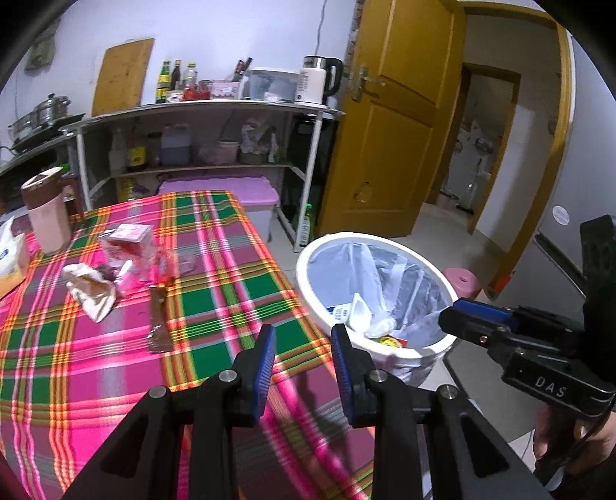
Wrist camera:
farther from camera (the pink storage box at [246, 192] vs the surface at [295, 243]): The surface at [295, 243]
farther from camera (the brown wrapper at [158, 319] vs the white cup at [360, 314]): The white cup
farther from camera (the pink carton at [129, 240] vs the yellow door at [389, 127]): The yellow door
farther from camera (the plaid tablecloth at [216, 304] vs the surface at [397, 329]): The surface at [397, 329]
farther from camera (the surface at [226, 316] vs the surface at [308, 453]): The surface at [226, 316]
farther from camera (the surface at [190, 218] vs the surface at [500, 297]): The surface at [500, 297]
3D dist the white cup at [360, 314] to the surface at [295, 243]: 0.893 m
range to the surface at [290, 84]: 0.876 m
